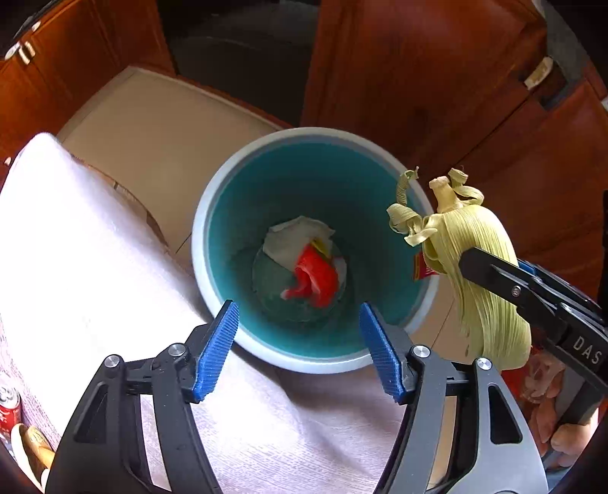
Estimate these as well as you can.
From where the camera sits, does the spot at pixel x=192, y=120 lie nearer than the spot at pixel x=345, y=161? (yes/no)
No.
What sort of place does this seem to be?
It is an indoor room with a beige tiled floor and reddish-brown wooden cabinets, possibly a kitchen.
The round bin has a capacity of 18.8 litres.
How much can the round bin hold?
The round bin can hold 18.8 litres.
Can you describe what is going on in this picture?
Two black grippers are seen from above a round bin with a teal inside, which has some red and white rubbish at the bottom. The gripper on the right holds a pale green, leafy bundle that looks like corn husk beside the bin's rim. Reddish-brown wooden cabinets stand behind it, and a pale covered surface fills the lower left.
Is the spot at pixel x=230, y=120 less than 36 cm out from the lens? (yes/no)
No.
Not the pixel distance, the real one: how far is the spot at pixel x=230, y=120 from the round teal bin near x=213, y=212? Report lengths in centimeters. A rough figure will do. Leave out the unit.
68
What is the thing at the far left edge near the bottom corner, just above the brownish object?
It looks like a red drink can.
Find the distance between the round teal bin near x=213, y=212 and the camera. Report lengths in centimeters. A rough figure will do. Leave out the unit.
24
